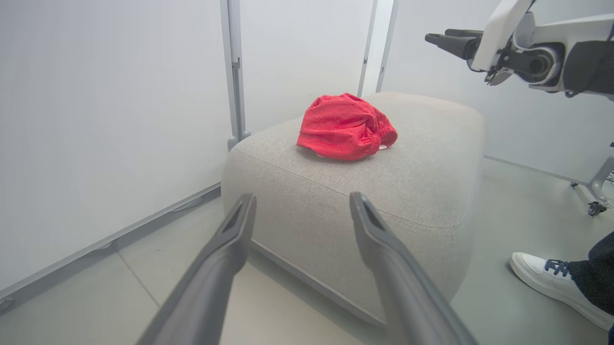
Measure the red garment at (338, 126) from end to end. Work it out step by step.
Physical size ≈ 19.3 cm
Edges: (305, 113), (389, 146)
Size in pixels = √((389 − 305)² + (146 − 113)²) = 90 px
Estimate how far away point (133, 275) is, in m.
0.60
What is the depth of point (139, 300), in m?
0.55
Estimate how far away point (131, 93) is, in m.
0.56
